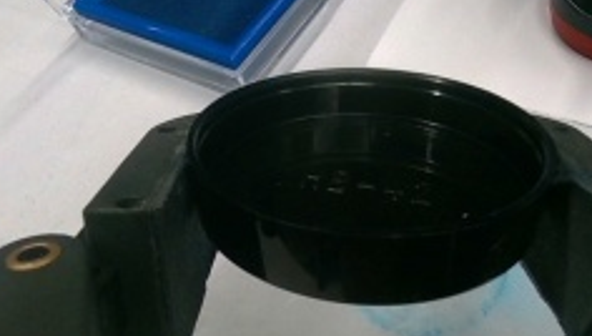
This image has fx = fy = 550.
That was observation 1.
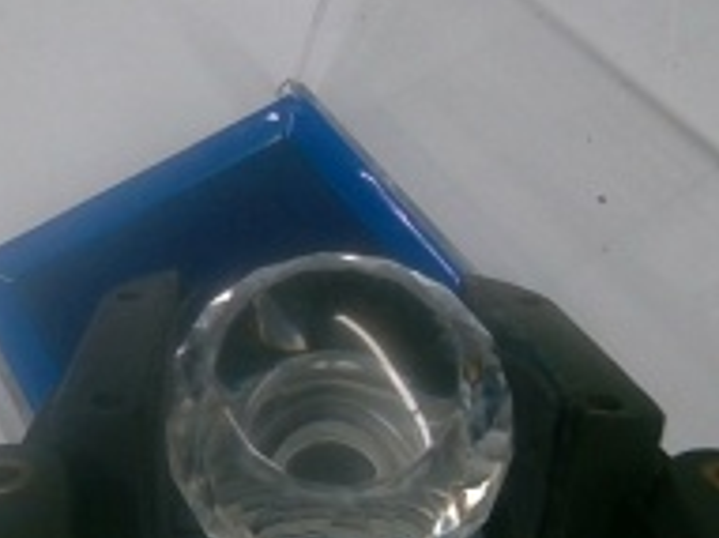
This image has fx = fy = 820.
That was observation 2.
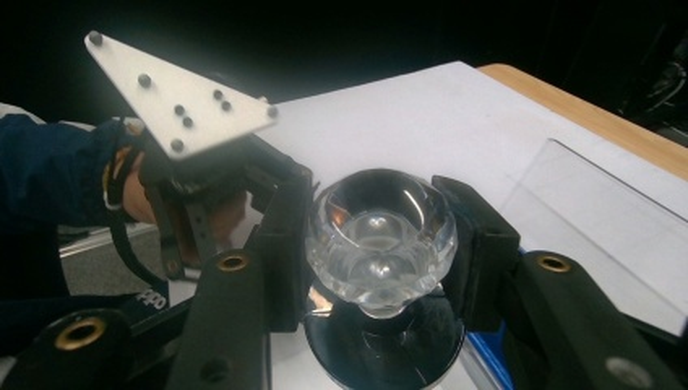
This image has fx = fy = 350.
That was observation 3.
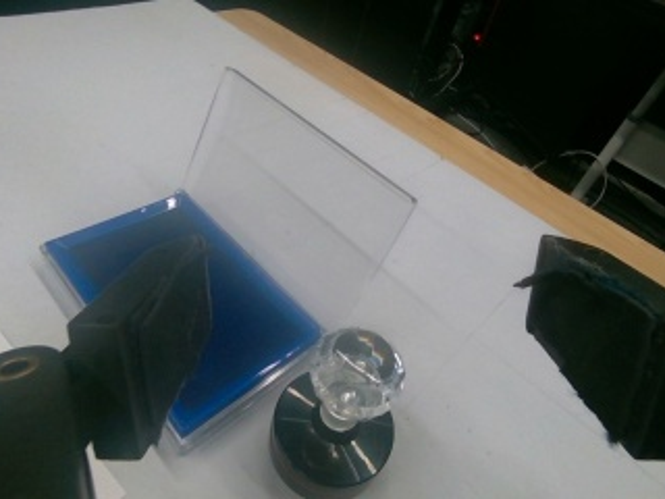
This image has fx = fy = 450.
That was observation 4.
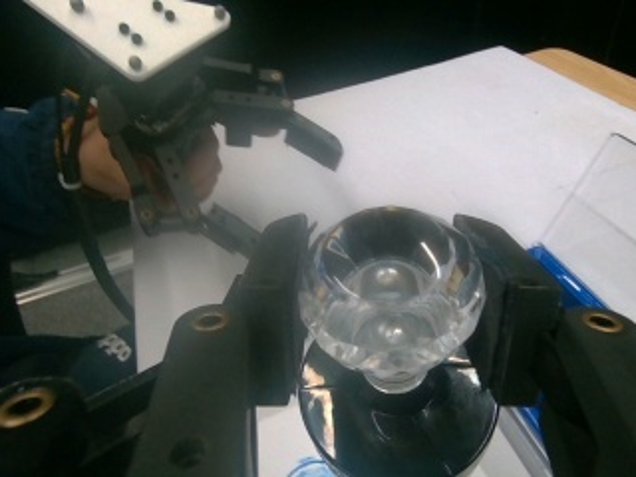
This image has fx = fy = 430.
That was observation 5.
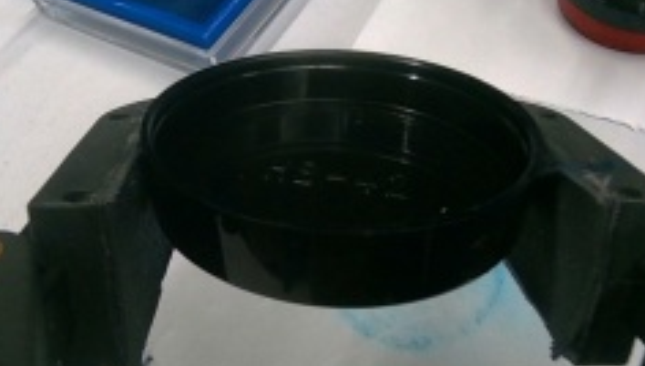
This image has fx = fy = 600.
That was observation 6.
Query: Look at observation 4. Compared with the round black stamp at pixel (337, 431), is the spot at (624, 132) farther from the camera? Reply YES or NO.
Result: YES
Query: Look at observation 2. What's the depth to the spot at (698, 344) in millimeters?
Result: 173 millimeters
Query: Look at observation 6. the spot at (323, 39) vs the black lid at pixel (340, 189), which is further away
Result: The spot at (323, 39)
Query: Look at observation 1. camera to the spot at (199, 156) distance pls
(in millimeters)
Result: 78 millimeters
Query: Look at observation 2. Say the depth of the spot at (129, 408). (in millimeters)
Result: 74 millimeters
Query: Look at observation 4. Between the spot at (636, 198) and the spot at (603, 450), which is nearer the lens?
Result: The spot at (603, 450)
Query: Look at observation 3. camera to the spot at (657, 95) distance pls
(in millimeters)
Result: 1500 millimeters
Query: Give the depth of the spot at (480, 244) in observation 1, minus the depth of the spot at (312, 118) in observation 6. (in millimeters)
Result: -34 millimeters
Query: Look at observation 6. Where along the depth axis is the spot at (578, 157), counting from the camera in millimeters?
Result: 72 millimeters
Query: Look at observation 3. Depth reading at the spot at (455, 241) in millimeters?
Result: 81 millimeters
